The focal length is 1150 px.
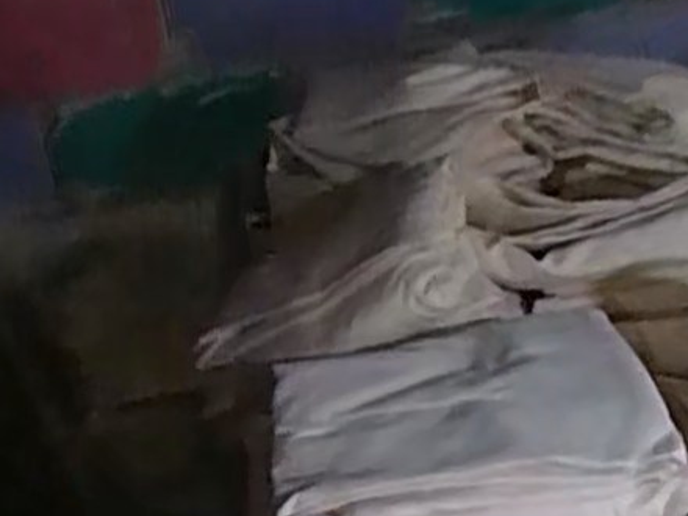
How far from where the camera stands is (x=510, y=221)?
3.055 feet

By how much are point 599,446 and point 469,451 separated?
0.231ft

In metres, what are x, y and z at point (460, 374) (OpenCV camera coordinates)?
(0.073, 0.073, 0.727)

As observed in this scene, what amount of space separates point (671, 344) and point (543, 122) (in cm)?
29.9

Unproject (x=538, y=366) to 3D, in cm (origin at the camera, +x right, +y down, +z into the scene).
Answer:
(12.1, 6.8, 72.3)

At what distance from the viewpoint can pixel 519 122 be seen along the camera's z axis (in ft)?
3.656

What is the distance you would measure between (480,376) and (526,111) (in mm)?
429

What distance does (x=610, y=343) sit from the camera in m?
0.726

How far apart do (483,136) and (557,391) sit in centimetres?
47.0

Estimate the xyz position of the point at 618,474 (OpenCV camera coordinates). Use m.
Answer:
(0.148, 0.117, 0.628)

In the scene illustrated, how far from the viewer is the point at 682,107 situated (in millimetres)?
1135

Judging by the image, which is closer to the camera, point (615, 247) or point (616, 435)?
point (616, 435)

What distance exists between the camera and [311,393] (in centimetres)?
72.0

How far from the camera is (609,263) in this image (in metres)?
0.878

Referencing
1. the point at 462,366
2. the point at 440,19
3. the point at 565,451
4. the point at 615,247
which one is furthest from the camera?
the point at 440,19

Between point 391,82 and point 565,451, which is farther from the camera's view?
point 391,82

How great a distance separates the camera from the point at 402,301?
81.1 centimetres

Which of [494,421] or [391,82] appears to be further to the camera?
[391,82]

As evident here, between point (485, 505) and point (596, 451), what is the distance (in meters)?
0.071

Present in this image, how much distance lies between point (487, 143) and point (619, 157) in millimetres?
124

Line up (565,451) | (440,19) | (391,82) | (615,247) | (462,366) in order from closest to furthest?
(565,451) < (462,366) < (615,247) < (391,82) < (440,19)

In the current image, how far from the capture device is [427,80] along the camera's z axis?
1144mm

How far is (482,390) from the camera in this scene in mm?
695
